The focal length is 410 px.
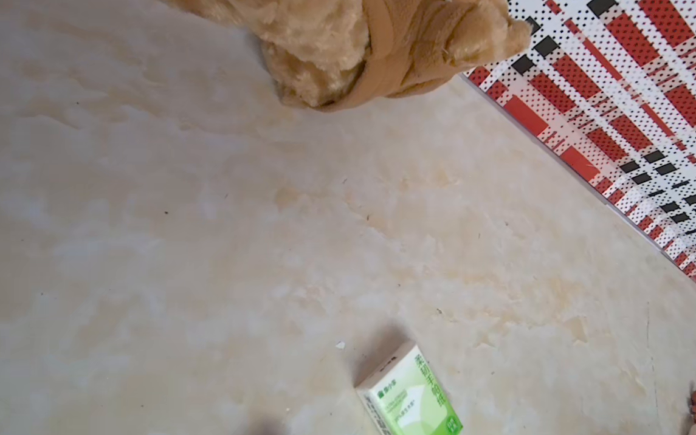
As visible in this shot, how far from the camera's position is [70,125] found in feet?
0.896

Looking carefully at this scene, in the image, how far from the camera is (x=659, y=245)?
62.3 centimetres

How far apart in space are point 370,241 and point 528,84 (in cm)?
31.9

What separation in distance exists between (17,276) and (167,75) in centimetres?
14.9

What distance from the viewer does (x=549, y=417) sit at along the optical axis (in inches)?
14.62

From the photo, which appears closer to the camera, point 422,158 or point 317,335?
point 317,335

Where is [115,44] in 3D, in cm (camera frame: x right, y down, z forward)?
(-14.8, -10.4, 30.2)

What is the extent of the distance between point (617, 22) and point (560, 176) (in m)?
0.175

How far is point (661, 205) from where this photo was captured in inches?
22.65

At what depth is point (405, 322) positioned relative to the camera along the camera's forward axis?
33.2 centimetres

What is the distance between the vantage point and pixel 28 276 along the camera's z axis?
23.8 cm

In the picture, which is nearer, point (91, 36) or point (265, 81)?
point (91, 36)

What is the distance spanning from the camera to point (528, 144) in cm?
50.1

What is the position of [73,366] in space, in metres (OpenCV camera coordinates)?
(-0.142, 0.075, 0.232)

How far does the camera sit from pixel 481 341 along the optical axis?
14.28 inches

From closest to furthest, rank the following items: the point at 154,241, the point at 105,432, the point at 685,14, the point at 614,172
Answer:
the point at 105,432, the point at 154,241, the point at 685,14, the point at 614,172

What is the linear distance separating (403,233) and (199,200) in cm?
16.6
